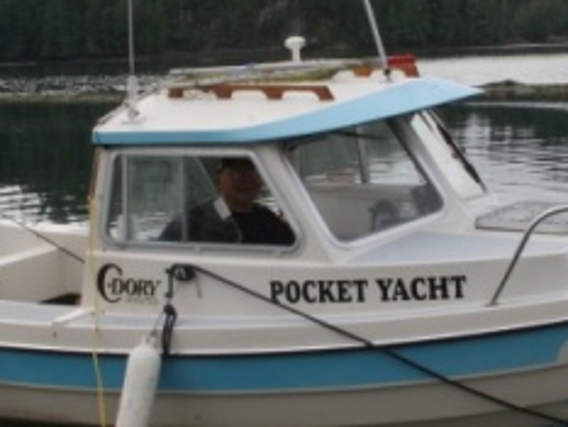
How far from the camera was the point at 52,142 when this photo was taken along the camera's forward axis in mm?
45701

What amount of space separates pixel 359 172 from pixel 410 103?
29.1 inches

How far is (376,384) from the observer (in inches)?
427

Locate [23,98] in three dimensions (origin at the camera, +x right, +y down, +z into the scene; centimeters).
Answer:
(-1443, -635, 7772)

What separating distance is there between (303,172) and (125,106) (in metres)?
1.81

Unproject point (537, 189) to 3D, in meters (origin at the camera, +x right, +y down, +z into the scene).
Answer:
(4.98, -0.48, 27.54)

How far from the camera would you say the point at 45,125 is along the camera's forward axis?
2139 inches

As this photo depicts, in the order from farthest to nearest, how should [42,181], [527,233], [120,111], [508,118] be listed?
[508,118]
[42,181]
[120,111]
[527,233]

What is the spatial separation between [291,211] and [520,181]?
62.4ft

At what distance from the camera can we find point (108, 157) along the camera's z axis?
38.9 ft

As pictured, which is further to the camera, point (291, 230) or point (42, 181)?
point (42, 181)

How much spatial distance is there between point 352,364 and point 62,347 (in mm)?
2495

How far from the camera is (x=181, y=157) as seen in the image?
1156cm

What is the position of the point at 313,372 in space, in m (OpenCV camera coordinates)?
(0.23, 1.23, 10.95)

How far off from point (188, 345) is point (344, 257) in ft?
4.64

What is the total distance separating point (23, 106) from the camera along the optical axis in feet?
230

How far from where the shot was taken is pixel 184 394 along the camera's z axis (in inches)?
446

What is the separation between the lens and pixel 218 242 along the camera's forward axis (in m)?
11.6

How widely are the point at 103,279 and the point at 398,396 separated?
2.78m

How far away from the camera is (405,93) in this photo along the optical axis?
1194 centimetres

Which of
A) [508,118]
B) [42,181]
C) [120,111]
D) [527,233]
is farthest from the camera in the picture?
[508,118]

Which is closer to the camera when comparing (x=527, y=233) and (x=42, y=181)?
(x=527, y=233)

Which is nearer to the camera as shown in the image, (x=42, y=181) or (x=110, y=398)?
(x=110, y=398)
